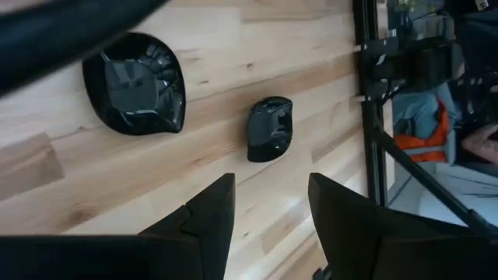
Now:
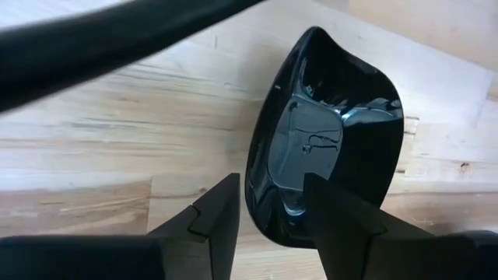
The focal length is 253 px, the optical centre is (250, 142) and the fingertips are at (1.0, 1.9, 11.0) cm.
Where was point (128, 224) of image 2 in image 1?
[44, 158]
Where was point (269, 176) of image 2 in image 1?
[110, 103]
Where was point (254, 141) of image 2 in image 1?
[91, 92]
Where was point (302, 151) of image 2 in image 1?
[128, 88]
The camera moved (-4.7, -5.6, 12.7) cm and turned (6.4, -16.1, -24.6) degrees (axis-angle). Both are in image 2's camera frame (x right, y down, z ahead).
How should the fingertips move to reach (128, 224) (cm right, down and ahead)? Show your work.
Match in image 1: (44, 158)
Lens distortion: small
Corrected for the turn = (44, 158) rotated by (-6.4, 16.1, 24.6) degrees = (145, 121)
Parallax in y = 121 - 224 = -103 px
Pixels from centre = 121 - 142 = -21 px
Depth = (focal length · move down - pixels from centre · move ahead) / parallax = (253 · (-5.6) - (-21) · 12.7) / (-103) = (-1416.8 - (-266.7)) / (-103) = -1150.1 / (-103) = 11.2 cm
Right of the camera = (x - centre x) · depth / focal length = (128 - 250) · 11.2 / 253 = -5.4 cm
Down from the camera = (y - centre y) · depth / focal length = (224 - 142) · 11.2 / 253 = 3.6 cm
Offset = (right, down, depth) - fingertips = (-5.4, 3.6, 11.2) - (1.0, 1.9, 11.0) = (-6.4, 1.7, 0.2) cm
If I closed now, would that point be between the fingertips? no
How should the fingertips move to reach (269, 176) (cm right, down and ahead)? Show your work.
Match in image 1: (110, 103)
Lens distortion: small
Corrected for the turn = (110, 103) rotated by (-6.4, 16.1, 24.6) degrees = (211, 99)
Parallax in y = 99 - 176 = -77 px
Pixels from centre = 99 - 142 = -43 px
Depth = (focal length · move down - pixels from centre · move ahead) / parallax = (253 · (-5.6) - (-43) · 12.7) / (-77) = (-1416.8 - (-546.1)) / (-77) = -870.7 / (-77) = 11.3 cm
Right of the camera = (x - centre x) · depth / focal length = (269 - 250) · 11.3 / 253 = 0.8 cm
Down from the camera = (y - centre y) · depth / focal length = (176 - 142) · 11.3 / 253 = 1.5 cm
Offset = (right, down, depth) - fingertips = (0.8, 1.5, 11.3) - (1.0, 1.9, 11.0) = (-0.2, -0.4, 0.3) cm
If I closed now, would that point be between the fingertips? maybe
